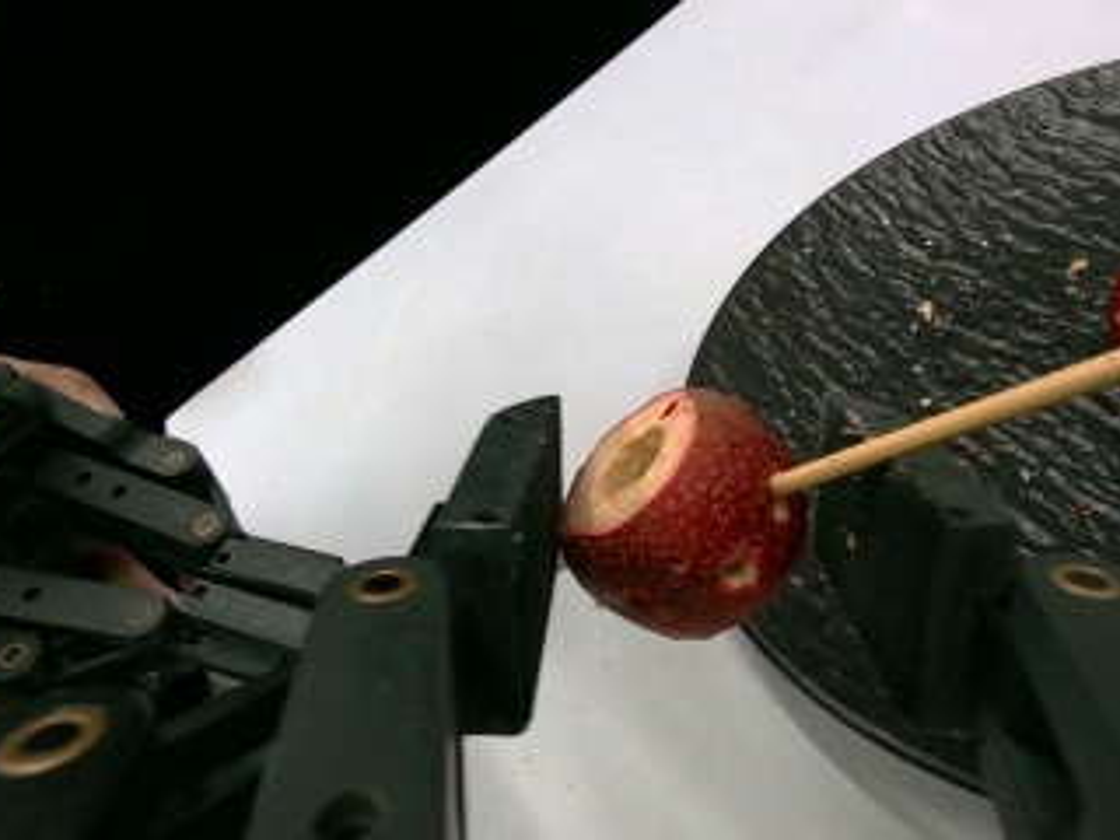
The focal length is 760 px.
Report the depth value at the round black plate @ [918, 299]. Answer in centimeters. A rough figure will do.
Roughly 21cm.
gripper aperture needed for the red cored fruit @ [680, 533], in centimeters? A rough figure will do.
Somewhere near 3cm.
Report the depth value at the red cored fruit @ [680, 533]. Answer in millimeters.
Approximately 88mm.
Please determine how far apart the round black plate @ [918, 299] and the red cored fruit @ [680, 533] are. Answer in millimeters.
roughly 152mm
